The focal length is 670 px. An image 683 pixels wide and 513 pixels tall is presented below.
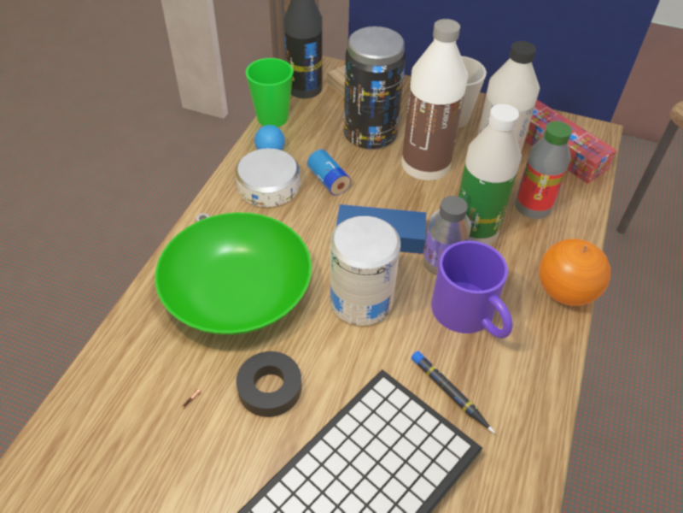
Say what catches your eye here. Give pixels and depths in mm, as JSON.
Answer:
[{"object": "bottle", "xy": [434, 105], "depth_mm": 825}, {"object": "cup", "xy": [271, 95], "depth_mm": 933}]

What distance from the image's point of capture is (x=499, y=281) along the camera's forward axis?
74.6cm

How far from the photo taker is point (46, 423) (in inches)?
26.58

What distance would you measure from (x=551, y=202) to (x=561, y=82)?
50.6 centimetres

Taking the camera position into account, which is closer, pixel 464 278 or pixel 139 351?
pixel 139 351

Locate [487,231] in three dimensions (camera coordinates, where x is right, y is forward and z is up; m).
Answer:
(0.180, 0.821, 0.031)

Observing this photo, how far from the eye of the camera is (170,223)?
2.07 m

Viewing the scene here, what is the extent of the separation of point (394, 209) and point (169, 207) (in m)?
1.42

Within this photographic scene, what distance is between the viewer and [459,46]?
1288 mm

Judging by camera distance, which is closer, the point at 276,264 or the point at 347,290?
the point at 347,290

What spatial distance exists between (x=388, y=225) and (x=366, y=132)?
0.26m

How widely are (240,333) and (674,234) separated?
5.908ft

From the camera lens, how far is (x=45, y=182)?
218.0 centimetres

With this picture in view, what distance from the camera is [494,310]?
0.75 metres

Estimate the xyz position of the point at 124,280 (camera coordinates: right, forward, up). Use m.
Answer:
(-0.629, 1.925, -0.068)

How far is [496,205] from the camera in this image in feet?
2.58

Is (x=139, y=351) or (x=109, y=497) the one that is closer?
(x=109, y=497)

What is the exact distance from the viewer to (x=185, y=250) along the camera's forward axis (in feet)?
2.61
